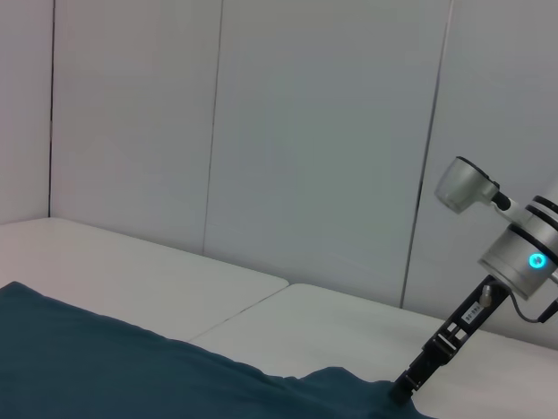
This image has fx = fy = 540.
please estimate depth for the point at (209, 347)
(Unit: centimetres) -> 64.9 centimetres
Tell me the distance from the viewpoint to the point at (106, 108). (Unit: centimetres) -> 109.3 centimetres
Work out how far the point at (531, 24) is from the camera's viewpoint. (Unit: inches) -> 29.3 inches
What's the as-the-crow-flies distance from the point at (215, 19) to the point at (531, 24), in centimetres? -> 50.8 centimetres
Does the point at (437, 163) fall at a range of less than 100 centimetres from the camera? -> Yep
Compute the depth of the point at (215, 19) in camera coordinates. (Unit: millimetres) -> 964 millimetres
